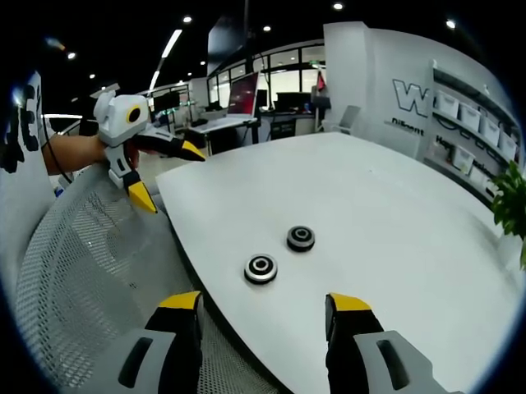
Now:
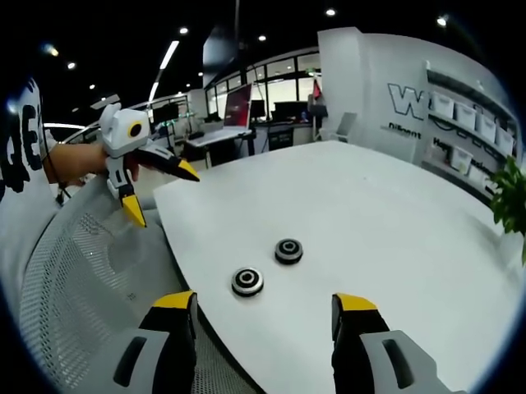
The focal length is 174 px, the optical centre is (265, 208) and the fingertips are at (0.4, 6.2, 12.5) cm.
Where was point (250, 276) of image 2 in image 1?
[264, 263]
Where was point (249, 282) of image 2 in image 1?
[263, 269]
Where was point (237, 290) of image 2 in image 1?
[250, 277]
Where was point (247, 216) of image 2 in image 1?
[255, 203]
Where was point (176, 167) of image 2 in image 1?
[179, 148]
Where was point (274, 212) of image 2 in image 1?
[282, 199]
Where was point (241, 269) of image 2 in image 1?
[254, 256]
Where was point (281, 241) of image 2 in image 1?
[293, 228]
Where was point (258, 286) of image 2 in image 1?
[272, 274]
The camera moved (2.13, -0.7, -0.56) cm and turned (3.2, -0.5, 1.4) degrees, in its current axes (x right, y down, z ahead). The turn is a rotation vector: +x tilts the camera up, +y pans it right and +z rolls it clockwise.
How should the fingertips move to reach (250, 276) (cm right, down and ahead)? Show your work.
Same point in image 1: (264, 263)
Lens distortion: small
Corrected for the turn = (264, 263) rotated by (-3.2, 0.5, -1.4) degrees = (267, 274)
Shift in x = 267 − 250 = 17 px
Pixels from centre = 267 − 265 = 2 px
Depth = (focal length × move right − pixels from centre × move ahead) ÷ shift = (174 × 2.13 − 2 × (-0.56)) ÷ 17 = (370.62 − (-1.12)) ÷ 17 = 371.74 ÷ 17 = 21.9 cm
Right of the camera ≈ -2.0 cm
Down from the camera ≈ 9.1 cm
Offset = (right, down, depth) − fingertips = (-2.0, 9.1, 21.9) − (0.4, 6.2, 12.5) = (-2.4, 2.9, 9.4) cm
Between the fingers? no
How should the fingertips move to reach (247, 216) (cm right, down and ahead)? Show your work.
Same point in image 1: (255, 203)
Lens distortion: too large to triangulate
Depth ≈ 36.9 cm
Right of the camera = (x − centre x) × depth ÷ focal length = (247 − 265) × 36.9 ÷ 174 = -3.8 cm
Down from the camera = (y − centre y) × depth ÷ focal length = (216 − 208) × 36.9 ÷ 174 = 1.7 cm
Offset = (right, down, depth) − fingertips = (-3.8, 1.7, 36.9) − (0.4, 6.2, 12.5) = (-4.2, -4.5, 24.4) cm
Between the fingers? no
